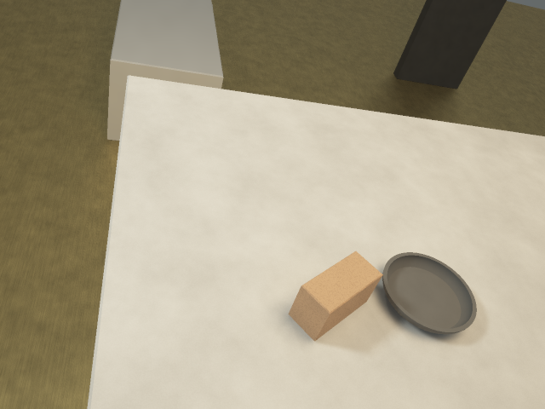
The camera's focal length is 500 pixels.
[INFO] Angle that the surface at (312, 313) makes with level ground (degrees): 90 degrees
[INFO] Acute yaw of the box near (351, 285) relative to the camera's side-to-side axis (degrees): 43 degrees
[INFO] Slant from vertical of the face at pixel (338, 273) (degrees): 90 degrees
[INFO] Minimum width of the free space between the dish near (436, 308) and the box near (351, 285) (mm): 14 mm
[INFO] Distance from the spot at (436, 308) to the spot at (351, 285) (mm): 100 mm
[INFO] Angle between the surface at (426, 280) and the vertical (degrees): 90 degrees
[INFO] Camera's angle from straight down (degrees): 50 degrees
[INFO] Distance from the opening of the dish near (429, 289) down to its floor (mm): 10 mm
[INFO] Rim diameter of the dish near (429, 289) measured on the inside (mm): 77 mm
